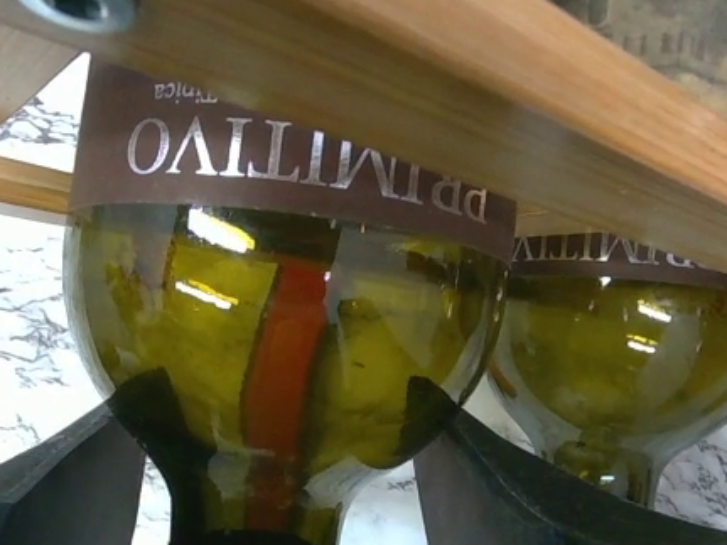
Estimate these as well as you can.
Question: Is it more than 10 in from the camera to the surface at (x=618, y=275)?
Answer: no

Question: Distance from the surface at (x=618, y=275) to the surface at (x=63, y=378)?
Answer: 9 in

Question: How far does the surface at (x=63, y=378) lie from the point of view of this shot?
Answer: 11 in

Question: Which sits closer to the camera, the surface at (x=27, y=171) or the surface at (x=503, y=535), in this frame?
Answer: the surface at (x=503, y=535)

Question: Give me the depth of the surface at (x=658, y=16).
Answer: 6 in

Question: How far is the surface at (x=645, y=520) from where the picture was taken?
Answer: 3 in

